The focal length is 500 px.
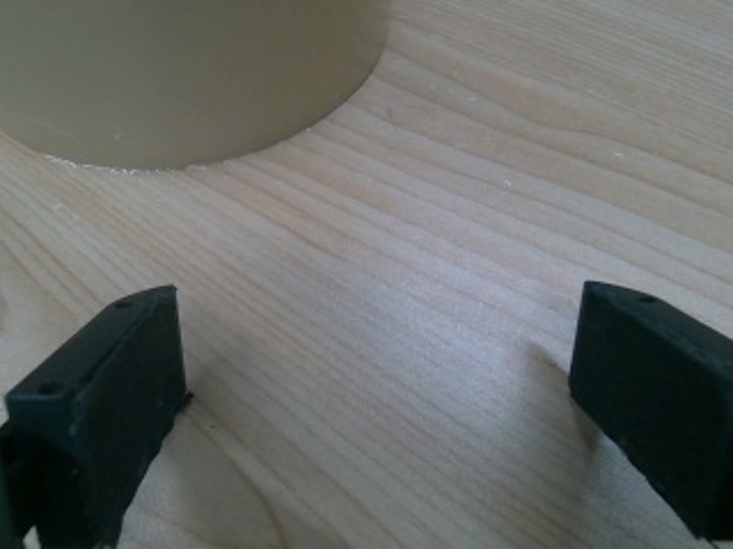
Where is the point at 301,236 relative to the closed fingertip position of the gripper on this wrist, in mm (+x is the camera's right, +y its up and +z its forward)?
(-17, 15, 5)

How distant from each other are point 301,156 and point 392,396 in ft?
0.217

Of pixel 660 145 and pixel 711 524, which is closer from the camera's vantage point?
pixel 711 524

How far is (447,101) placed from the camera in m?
0.142

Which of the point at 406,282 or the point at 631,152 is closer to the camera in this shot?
the point at 406,282

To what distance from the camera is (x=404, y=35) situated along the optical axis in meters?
0.155

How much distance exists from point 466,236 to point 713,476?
0.068 meters

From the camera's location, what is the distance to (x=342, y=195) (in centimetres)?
12.4

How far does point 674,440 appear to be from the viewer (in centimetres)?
7.1

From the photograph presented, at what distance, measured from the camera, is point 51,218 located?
0.379 ft

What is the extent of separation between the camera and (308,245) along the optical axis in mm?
116

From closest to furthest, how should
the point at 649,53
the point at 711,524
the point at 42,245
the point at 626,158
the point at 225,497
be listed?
1. the point at 711,524
2. the point at 225,497
3. the point at 42,245
4. the point at 626,158
5. the point at 649,53

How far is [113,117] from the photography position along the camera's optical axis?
0.107 meters

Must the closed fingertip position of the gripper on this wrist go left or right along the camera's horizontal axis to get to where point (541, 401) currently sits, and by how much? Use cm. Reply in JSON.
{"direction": "right", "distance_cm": 3.3}

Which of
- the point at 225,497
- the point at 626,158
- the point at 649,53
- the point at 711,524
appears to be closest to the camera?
the point at 711,524

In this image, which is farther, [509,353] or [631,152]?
[631,152]

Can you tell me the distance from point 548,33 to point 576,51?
0.43 inches

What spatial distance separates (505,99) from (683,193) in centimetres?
5.2

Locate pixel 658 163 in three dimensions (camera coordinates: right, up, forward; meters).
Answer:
(0.076, 0.029, 0.134)

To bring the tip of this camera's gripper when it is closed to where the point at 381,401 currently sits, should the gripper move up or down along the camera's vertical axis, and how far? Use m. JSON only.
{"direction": "down", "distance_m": 0.019}

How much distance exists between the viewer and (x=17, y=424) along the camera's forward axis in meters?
0.051

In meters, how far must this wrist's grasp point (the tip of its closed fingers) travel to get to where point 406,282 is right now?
0.008

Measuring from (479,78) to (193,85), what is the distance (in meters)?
0.084

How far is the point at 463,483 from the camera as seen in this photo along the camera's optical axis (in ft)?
0.306

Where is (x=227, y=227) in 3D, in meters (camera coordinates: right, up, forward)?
(-0.033, 0.011, 0.117)

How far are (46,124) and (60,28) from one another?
0.107ft

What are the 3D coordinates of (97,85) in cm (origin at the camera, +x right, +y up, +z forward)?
(-5.6, 3.9, 9.9)
